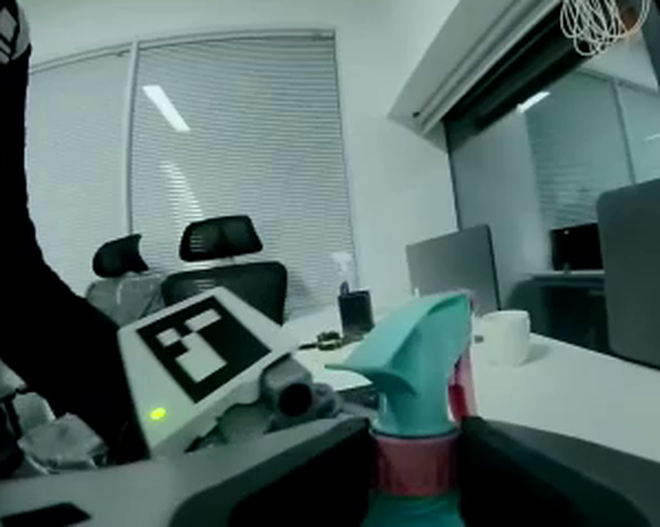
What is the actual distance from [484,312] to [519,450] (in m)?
0.800

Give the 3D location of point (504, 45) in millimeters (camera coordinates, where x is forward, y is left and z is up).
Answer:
(942, -568, 781)

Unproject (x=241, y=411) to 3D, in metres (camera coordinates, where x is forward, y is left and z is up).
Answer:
(0.158, 0.044, -0.070)

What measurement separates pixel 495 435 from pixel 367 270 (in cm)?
170.4

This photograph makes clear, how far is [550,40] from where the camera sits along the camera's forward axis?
937mm

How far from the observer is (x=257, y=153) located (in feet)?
5.740

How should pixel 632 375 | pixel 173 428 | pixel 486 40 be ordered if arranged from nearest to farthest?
pixel 173 428 < pixel 632 375 < pixel 486 40

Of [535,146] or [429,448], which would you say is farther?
[535,146]

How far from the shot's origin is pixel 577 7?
1.812 feet

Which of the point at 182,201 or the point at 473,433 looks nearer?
the point at 473,433

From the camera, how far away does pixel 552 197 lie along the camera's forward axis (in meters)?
1.542

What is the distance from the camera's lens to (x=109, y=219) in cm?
169.8

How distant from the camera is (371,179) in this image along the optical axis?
1.781 meters

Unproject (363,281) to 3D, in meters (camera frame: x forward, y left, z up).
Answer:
(1.769, -0.171, -0.094)

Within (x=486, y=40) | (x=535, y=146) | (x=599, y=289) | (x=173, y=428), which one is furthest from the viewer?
(x=535, y=146)

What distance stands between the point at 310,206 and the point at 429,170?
696 mm

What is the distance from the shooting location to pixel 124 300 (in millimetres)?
1459

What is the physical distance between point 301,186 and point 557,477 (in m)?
1.779

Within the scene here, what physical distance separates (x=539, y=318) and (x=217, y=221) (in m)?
1.723

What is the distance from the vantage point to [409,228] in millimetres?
1795

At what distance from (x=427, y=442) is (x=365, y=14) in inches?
90.11

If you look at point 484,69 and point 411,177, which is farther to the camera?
point 411,177

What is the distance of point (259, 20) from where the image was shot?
68.46 inches
